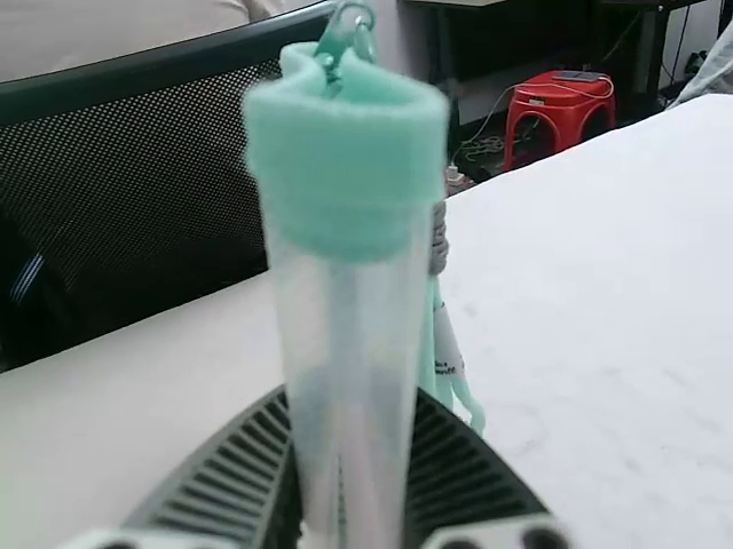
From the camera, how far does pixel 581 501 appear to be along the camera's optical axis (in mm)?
205

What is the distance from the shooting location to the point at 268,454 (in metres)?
0.13

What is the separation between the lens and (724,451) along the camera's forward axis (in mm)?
213

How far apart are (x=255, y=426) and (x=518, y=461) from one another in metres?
0.13

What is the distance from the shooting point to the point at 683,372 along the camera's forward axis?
24.1cm

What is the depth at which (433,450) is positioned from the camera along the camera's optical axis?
0.13m

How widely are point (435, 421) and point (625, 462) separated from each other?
0.393ft

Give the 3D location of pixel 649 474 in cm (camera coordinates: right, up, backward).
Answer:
(11.9, -8.3, -21.0)

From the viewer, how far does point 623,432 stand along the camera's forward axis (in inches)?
8.79

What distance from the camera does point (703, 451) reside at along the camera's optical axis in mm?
214

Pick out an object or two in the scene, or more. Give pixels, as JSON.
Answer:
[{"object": "bench", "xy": [597, 286]}, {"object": "pouch", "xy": [345, 207]}]

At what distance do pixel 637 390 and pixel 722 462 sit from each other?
41 millimetres

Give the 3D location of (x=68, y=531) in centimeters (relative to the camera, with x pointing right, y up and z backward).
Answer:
(-12.1, -11.2, -22.1)

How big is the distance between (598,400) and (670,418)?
29 mm

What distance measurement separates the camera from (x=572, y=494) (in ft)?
0.68
